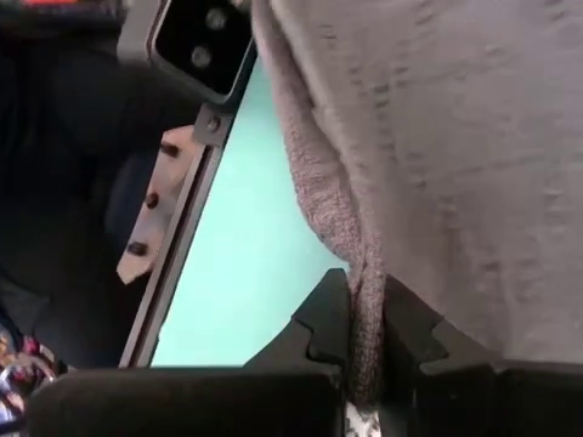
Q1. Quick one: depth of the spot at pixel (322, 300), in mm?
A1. 84 millimeters.

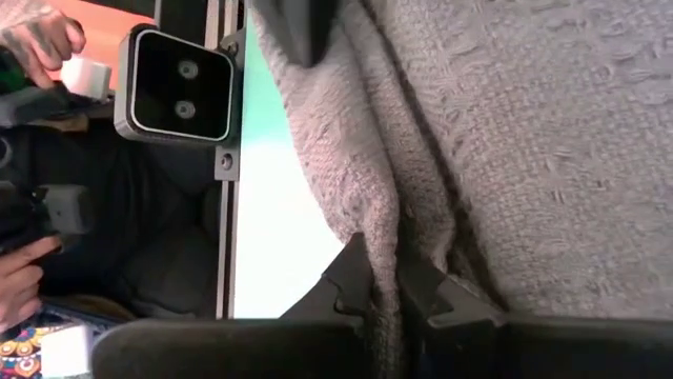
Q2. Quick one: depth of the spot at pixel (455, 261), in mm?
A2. 101 millimeters.

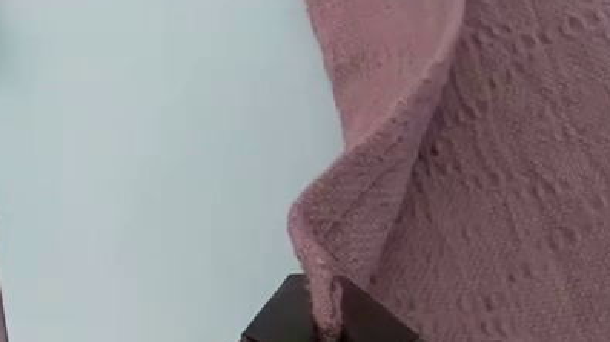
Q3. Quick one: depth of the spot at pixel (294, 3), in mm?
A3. 250 millimeters.

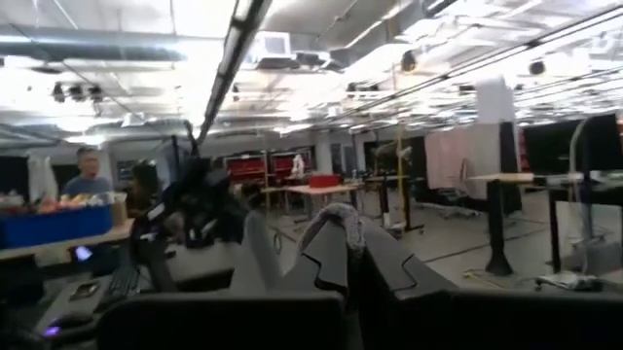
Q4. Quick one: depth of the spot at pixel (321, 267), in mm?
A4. 68 millimeters.

